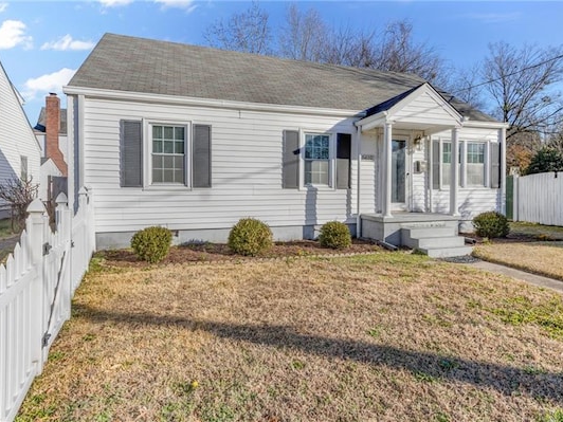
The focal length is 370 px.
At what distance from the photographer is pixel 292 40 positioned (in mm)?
22495

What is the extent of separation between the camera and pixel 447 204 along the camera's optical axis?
10.5 metres

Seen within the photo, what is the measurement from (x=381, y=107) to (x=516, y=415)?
7.98 meters

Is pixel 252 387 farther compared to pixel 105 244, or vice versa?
pixel 105 244

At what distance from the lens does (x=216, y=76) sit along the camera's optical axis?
32.0 feet

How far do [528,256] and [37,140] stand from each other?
25165 millimetres

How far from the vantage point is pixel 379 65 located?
23.2m

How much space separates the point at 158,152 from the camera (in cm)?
817

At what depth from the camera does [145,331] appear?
3641 millimetres

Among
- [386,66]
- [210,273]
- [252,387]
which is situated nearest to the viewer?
[252,387]

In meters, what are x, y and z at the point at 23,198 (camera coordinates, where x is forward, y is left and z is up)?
(11.11, 7.48, 0.37)

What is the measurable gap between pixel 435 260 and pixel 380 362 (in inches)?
188

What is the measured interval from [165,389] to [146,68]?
27.9 ft

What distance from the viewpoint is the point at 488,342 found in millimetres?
3209

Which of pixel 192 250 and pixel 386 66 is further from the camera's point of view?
pixel 386 66

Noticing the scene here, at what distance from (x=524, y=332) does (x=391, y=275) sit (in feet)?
7.91

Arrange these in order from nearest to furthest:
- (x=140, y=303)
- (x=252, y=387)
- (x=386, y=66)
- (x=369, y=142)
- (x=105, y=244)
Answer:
(x=252, y=387) → (x=140, y=303) → (x=105, y=244) → (x=369, y=142) → (x=386, y=66)

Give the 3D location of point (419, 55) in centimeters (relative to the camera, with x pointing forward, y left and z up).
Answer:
(2319, -897, 1009)

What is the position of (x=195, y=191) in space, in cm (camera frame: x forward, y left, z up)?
(845, 195, 44)

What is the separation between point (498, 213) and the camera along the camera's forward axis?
1037cm

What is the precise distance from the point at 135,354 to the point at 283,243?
19.4ft

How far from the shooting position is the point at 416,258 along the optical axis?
723 cm

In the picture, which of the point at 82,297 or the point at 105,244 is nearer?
the point at 82,297
